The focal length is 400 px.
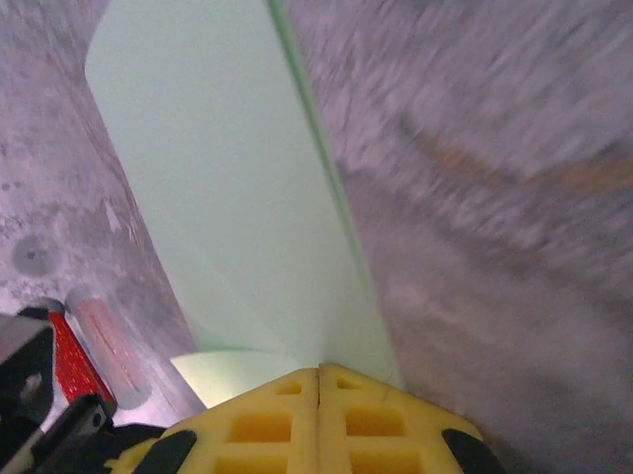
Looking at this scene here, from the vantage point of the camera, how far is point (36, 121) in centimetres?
30.0

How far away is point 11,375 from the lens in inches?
4.88

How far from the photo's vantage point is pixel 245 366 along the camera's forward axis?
0.129 meters

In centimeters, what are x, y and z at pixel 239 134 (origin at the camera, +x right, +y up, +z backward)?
(-1.8, 2.3, -9.1)

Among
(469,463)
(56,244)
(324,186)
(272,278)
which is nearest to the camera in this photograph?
(469,463)

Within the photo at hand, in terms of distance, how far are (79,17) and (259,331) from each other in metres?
0.141

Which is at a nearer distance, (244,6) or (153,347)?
(244,6)

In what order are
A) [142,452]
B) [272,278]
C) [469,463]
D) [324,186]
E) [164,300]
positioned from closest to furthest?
[469,463] < [324,186] < [272,278] < [142,452] < [164,300]

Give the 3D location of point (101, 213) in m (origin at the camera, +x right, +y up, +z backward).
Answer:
(-0.120, 0.013, -0.221)

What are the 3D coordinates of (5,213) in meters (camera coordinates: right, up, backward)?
(-0.488, 0.037, -0.617)

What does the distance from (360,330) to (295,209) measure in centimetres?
2.8

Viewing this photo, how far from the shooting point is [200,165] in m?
0.110

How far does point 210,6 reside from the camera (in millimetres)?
85

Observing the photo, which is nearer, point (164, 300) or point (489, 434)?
point (489, 434)

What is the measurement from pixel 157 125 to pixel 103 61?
4.6cm

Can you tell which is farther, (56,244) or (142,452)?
(56,244)

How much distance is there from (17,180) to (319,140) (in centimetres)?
65.2

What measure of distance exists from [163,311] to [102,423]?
62mm

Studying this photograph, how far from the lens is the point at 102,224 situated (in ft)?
0.746

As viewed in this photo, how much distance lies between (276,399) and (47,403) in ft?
0.418

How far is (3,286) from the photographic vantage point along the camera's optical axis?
0.606 metres

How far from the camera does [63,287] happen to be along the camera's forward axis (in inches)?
20.31

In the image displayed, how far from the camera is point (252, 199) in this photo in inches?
3.73
